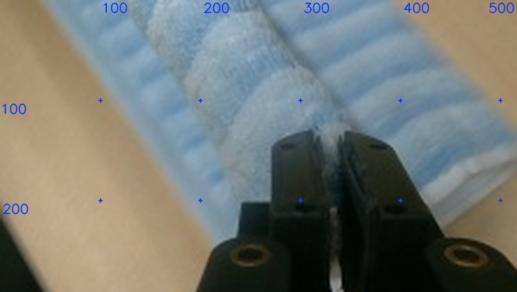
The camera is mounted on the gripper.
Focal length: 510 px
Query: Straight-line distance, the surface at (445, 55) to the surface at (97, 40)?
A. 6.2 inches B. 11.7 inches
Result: A. 6.2 inches
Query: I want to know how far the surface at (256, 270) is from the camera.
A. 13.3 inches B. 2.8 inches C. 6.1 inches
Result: B. 2.8 inches
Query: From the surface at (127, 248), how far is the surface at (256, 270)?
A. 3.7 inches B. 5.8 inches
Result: B. 5.8 inches
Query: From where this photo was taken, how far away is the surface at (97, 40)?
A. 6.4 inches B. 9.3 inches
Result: B. 9.3 inches
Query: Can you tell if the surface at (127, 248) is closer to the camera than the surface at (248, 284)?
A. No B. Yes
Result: A. No
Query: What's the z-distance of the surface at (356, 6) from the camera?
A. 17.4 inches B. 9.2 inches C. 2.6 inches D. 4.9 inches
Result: B. 9.2 inches
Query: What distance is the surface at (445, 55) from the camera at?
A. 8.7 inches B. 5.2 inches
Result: A. 8.7 inches
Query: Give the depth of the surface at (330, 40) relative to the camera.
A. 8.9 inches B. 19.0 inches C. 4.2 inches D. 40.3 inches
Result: A. 8.9 inches
